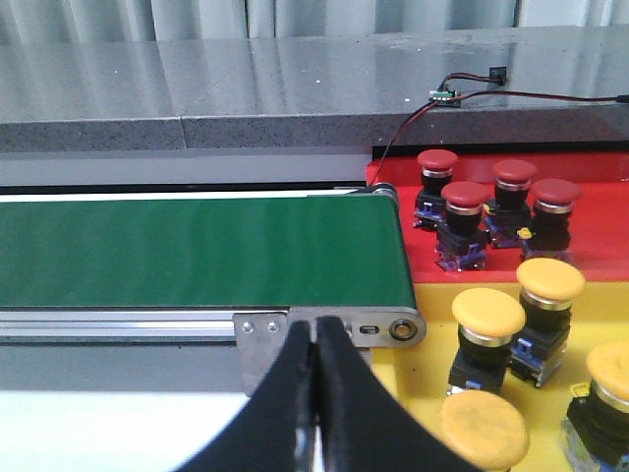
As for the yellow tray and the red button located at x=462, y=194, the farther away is the red button.
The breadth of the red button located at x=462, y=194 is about 1.4 in.
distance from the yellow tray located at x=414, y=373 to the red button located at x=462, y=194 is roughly 5.9 in
